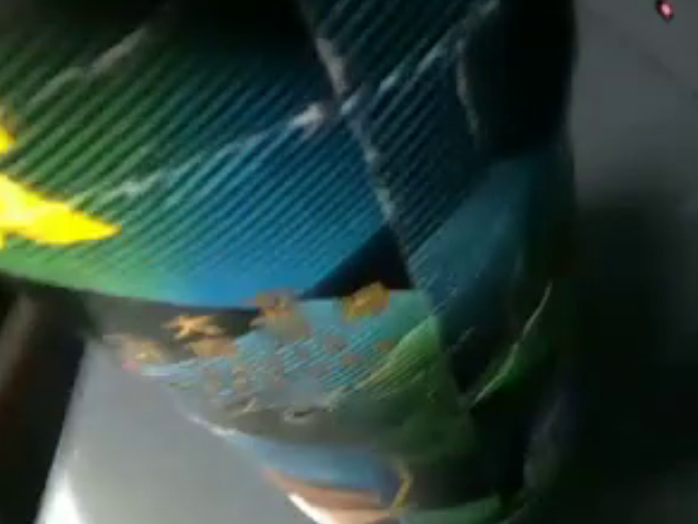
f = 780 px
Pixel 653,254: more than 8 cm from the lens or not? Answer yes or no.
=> yes
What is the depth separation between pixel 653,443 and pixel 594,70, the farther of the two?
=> By about 4.5 cm.
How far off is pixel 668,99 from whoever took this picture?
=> Pixel 668,99 sits about 19.2 cm away.
